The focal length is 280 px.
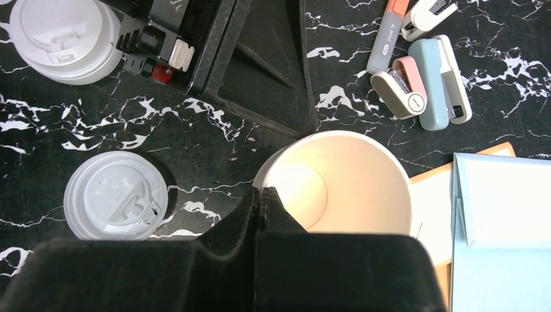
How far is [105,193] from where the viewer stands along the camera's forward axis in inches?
10.70

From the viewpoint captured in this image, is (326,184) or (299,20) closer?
(299,20)

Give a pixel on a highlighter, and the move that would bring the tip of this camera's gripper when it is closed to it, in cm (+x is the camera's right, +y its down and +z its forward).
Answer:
[388, 39], offset (13.6, -15.4, 17.0)

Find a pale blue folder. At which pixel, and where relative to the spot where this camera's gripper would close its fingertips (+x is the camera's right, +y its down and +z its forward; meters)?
(507, 221), offset (0.276, 0.055, 0.174)

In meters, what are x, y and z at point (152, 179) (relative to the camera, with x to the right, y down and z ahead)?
(-0.122, 0.021, 0.278)

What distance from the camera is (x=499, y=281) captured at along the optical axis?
326 millimetres

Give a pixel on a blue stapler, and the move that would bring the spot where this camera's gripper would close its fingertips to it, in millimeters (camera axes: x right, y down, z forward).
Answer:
(445,78), offset (203, -110, 172)

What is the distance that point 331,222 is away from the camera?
0.686ft

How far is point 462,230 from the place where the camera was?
1.066 feet

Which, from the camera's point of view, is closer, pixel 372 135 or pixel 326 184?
pixel 326 184

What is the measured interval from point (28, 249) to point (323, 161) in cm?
28.9

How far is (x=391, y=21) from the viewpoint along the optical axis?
0.322 meters

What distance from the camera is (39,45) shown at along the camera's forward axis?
0.813ft

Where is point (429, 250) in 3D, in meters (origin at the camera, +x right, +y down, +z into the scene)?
(0.177, 0.106, 0.323)

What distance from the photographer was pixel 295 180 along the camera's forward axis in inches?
8.12

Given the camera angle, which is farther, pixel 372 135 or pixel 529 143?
pixel 529 143

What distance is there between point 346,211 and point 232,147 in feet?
0.485

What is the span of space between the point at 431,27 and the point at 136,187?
1.187ft

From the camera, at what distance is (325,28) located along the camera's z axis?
1.059ft

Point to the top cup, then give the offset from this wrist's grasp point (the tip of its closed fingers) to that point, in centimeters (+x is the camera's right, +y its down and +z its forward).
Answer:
(344, 188), offset (5.6, 0.4, 5.0)

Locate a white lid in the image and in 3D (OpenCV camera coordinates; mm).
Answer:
[115,195], at (-157, 36, 274)

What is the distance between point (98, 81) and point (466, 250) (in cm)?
44.2
